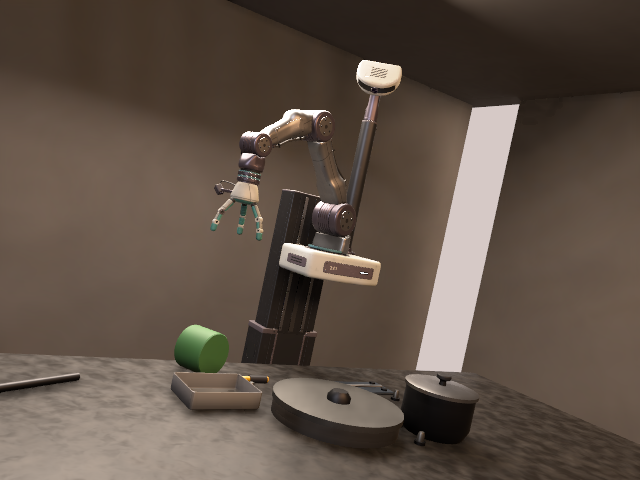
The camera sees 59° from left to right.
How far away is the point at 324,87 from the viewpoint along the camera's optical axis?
3456 mm

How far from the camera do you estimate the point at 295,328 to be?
1873 mm

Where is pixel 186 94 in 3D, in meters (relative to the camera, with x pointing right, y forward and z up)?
(-0.704, 3.010, 0.768)

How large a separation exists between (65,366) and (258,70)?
2.286 metres

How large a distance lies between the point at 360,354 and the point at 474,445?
8.393 feet

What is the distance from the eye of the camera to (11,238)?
104.76 inches

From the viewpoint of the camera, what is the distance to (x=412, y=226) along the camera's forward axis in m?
3.990

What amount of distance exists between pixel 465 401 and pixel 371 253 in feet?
8.312

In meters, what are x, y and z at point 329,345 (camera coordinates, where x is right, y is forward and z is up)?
(0.062, 3.741, -0.692)

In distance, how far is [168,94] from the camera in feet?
9.710

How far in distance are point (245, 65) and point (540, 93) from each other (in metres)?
1.816

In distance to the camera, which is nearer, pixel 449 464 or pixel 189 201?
pixel 449 464

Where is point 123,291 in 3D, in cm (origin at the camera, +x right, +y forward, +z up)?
(-102.4, 297.3, -26.8)

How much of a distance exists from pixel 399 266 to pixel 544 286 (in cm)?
97.4

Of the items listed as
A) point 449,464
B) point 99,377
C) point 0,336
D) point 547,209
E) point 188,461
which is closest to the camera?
point 188,461

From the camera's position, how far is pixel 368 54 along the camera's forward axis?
136.76 inches

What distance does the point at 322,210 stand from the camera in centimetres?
172.7

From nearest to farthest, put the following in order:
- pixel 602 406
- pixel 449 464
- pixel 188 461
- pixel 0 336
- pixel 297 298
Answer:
pixel 188 461 → pixel 449 464 → pixel 297 298 → pixel 0 336 → pixel 602 406

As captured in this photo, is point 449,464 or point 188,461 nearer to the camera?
point 188,461

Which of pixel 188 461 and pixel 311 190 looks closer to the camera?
pixel 188 461

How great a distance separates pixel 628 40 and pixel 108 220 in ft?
8.458

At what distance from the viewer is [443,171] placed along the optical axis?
13.377ft

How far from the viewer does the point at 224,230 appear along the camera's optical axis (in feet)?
10.602
